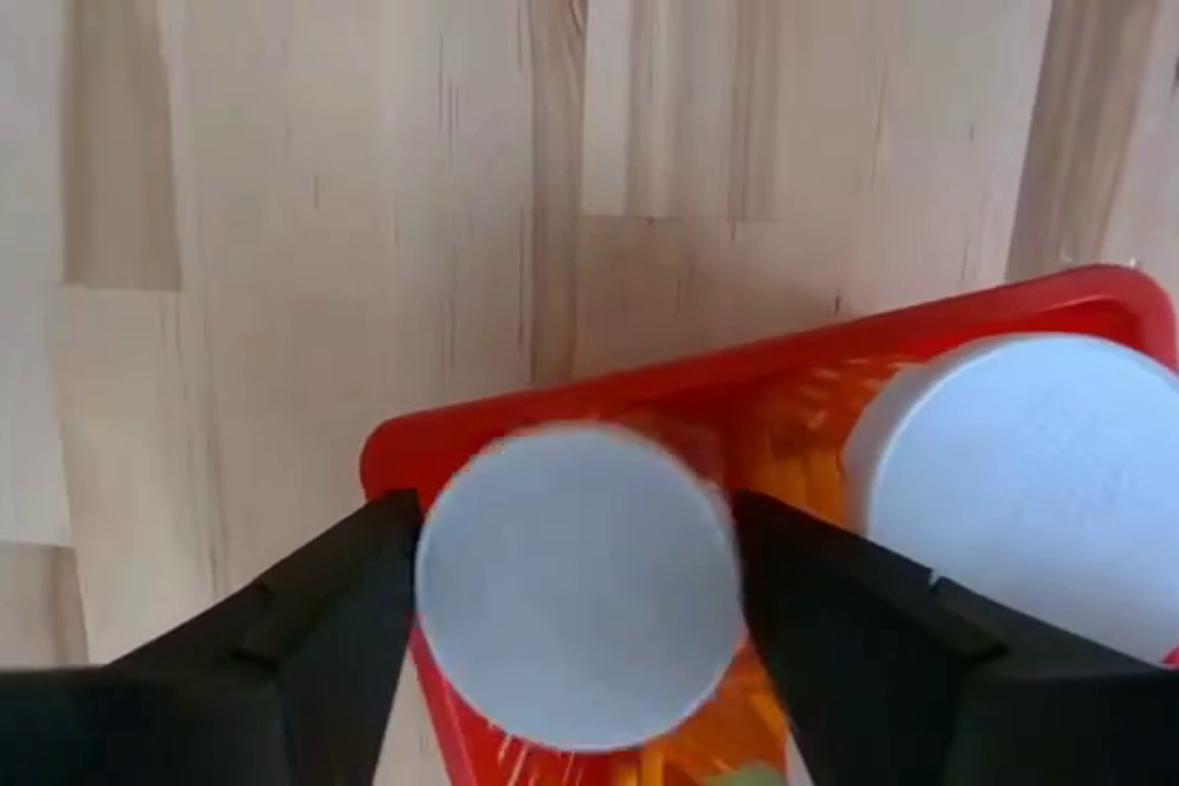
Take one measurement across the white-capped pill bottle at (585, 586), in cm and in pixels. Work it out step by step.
True span ~ 4.0 cm
Edges: (415, 601), (739, 574)
Span in the image = sqrt((739 - 415)**2 + (601 - 574)**2) = 325 px
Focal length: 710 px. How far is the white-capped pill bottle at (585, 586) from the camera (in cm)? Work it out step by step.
Distance = focal length * true span / span in the image = 710 * 4.0 / 325 = 8.7 cm
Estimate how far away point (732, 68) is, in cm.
14.3
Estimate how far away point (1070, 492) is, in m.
0.084
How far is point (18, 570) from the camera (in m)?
0.193
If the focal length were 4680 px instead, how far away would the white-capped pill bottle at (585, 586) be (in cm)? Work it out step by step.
Distance = focal length * true span / span in the image = 4680 * 4.0 / 325 = 57.6 cm
